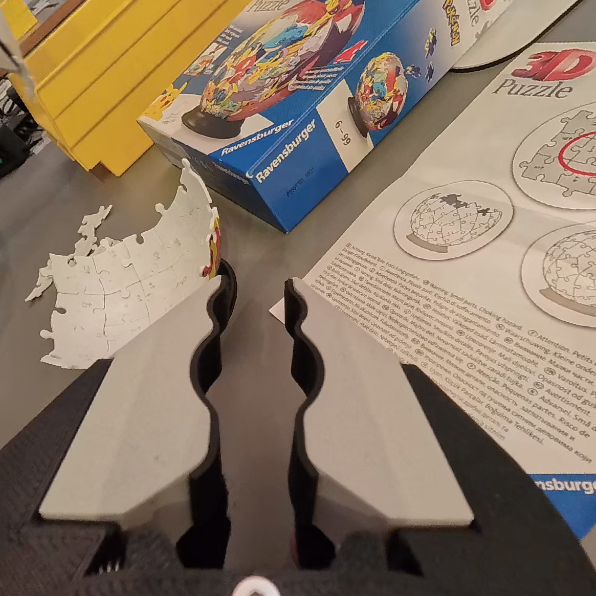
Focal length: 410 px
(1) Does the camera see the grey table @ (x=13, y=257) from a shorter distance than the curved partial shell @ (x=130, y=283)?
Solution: No
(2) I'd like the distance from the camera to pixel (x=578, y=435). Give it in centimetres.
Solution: It's 13.5 centimetres away.
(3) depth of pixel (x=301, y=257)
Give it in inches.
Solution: Close to 9.2 inches.
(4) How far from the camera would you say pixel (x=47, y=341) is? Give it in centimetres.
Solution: Roughly 29.8 centimetres.
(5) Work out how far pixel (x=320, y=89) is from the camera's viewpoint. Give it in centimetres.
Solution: That's 22.6 centimetres.
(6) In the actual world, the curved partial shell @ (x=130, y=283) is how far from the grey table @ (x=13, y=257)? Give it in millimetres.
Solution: It's about 271 millimetres.
